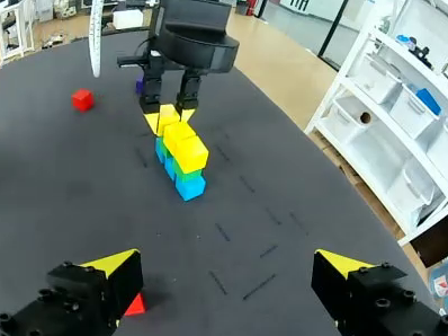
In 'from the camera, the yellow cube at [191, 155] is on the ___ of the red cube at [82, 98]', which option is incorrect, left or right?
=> left
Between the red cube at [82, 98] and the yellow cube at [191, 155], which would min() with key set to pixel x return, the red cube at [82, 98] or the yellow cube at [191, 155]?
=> the red cube
